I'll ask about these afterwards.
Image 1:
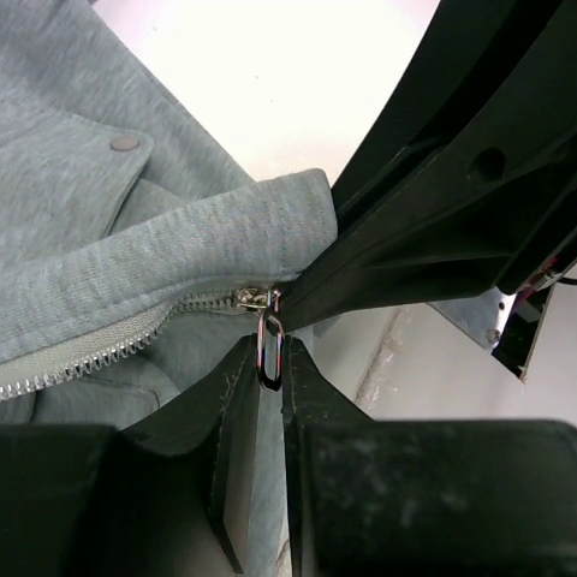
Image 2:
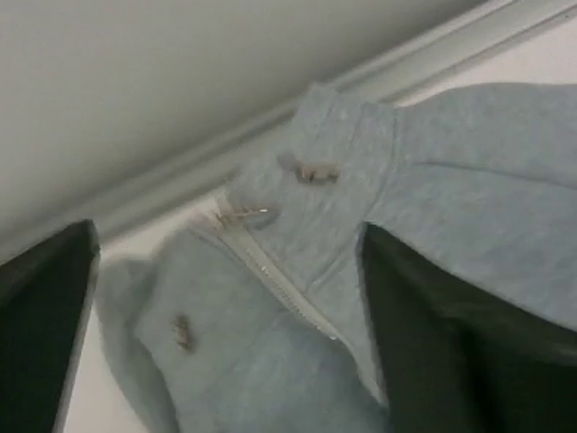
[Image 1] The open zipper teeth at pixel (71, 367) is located 5.7 cm from the end effector's fingertips.
